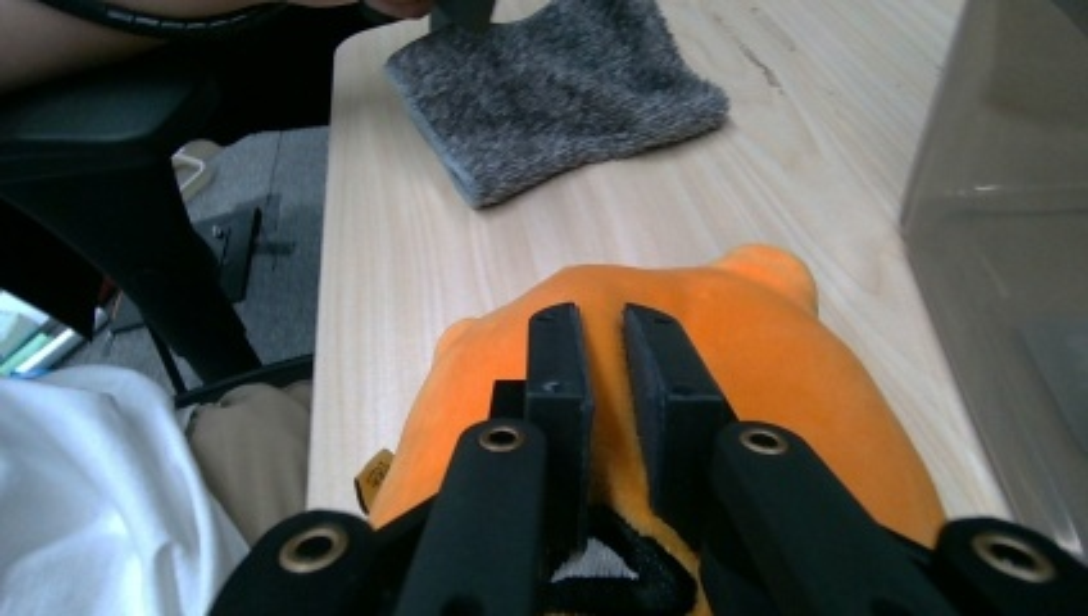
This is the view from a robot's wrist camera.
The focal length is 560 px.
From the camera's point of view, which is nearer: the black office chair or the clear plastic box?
The clear plastic box
